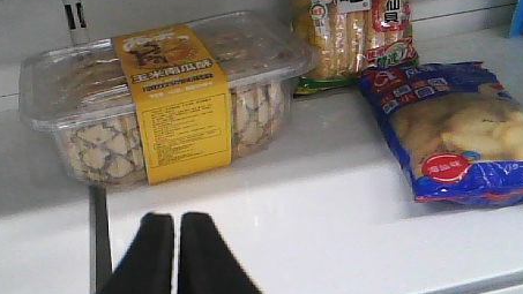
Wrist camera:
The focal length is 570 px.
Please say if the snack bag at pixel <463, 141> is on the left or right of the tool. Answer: Easy: right.
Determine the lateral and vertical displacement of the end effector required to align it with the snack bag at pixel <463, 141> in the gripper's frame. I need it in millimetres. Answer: The in-plane displacement from the gripper axis to the snack bag at pixel <463, 141> amounts to 217 millimetres to the right and 108 millimetres down.
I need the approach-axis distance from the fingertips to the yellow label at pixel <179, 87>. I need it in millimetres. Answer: I'd say 340 millimetres.
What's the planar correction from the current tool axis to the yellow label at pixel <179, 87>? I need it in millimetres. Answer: It's 3 millimetres to the right and 78 millimetres down.
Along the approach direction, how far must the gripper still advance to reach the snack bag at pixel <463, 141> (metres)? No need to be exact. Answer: Roughly 0.30 metres.
